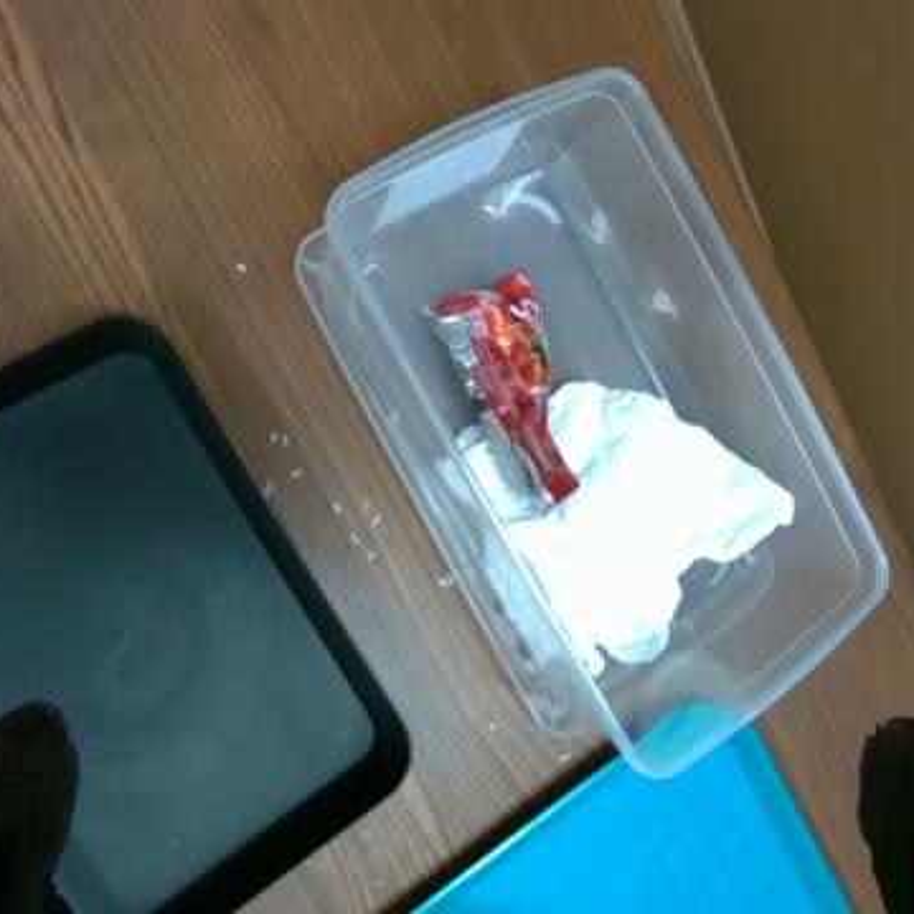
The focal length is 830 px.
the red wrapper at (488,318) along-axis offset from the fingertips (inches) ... 15
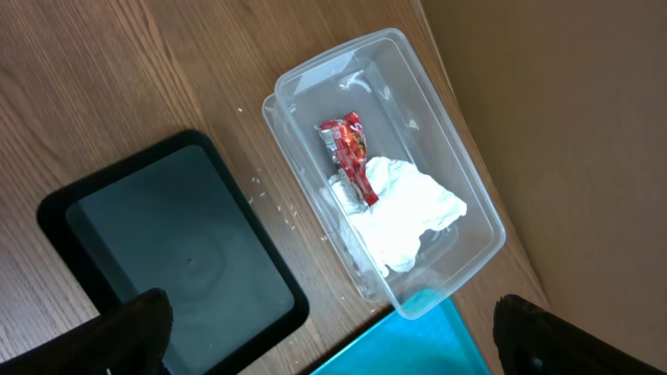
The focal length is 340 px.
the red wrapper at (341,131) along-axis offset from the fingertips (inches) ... 15
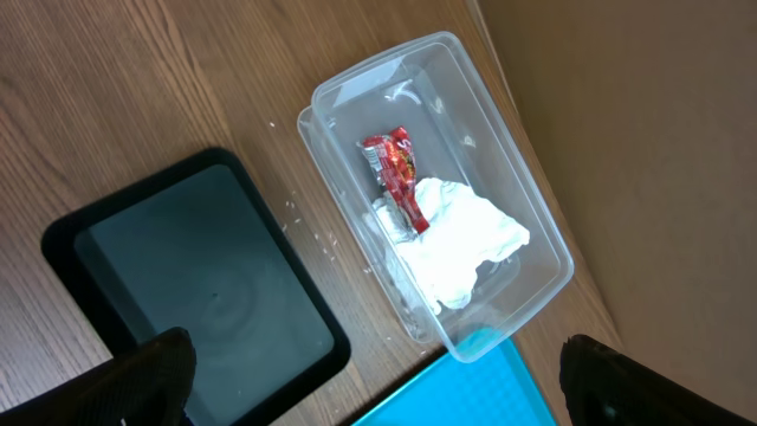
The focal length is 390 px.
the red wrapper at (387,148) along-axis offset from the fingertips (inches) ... 15
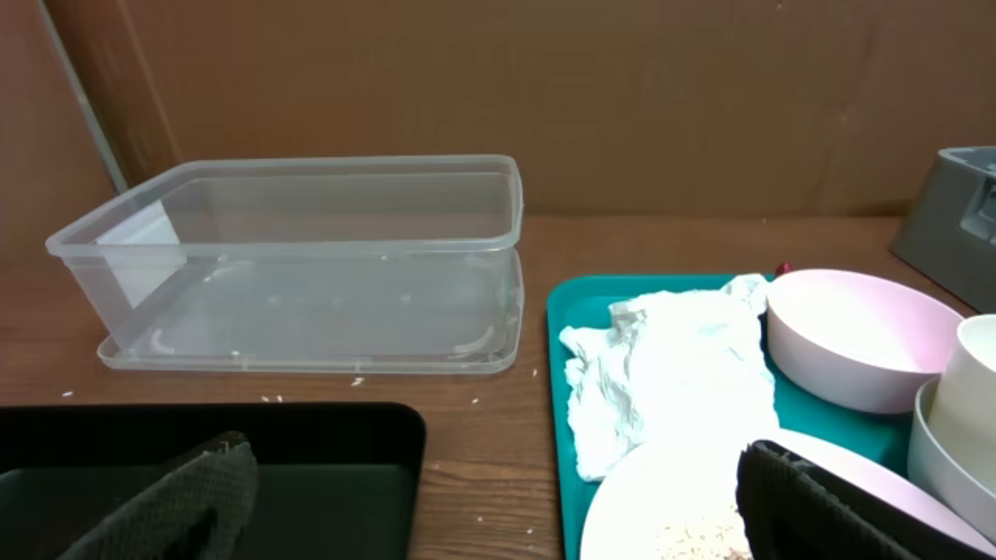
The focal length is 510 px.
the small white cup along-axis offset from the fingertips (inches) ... 5
